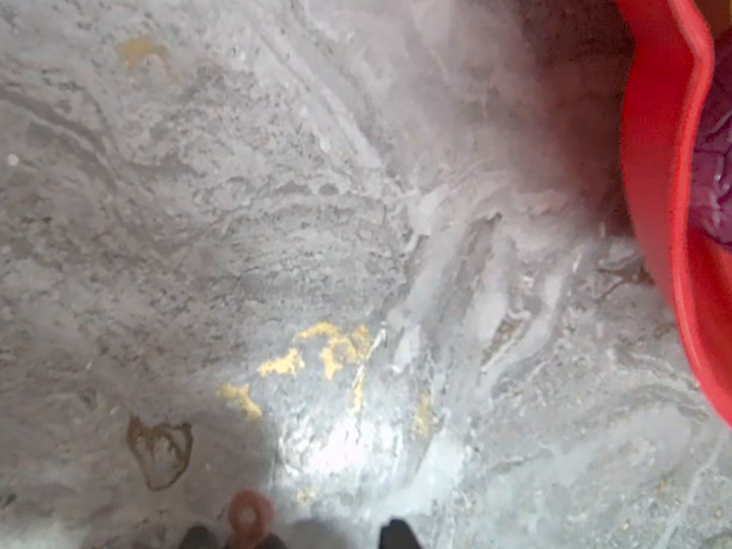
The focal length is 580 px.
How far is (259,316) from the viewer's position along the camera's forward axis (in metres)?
0.12

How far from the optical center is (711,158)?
143mm

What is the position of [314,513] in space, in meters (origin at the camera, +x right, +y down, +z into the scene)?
(-0.013, 0.052, 0.142)

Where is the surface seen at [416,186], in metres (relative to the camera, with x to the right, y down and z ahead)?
(0.011, -0.019, 0.137)

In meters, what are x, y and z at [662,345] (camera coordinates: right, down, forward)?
(0.087, 0.019, 0.190)

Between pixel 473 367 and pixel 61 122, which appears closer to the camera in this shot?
pixel 61 122

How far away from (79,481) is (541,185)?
0.410 ft

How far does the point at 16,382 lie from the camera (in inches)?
4.08

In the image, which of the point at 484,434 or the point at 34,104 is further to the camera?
the point at 484,434

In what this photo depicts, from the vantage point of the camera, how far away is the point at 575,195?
161mm

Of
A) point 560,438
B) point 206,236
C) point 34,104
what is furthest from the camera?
point 560,438

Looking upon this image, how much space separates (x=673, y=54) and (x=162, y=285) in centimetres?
10.1

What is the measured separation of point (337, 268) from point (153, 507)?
0.200 ft

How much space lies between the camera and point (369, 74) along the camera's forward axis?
0.12 m

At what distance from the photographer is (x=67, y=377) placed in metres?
0.11

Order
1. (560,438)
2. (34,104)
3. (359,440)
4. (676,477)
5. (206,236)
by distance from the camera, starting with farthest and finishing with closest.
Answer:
(676,477) > (560,438) > (359,440) > (206,236) > (34,104)

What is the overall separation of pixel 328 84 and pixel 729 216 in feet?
0.32

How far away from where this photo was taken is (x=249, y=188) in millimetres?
117

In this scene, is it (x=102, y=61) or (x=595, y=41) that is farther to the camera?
(x=595, y=41)

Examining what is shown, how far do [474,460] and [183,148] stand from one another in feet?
0.35

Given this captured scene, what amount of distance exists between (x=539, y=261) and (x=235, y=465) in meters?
0.09

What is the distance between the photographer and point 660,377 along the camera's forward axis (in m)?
0.19

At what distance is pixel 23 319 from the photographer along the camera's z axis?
0.334 ft
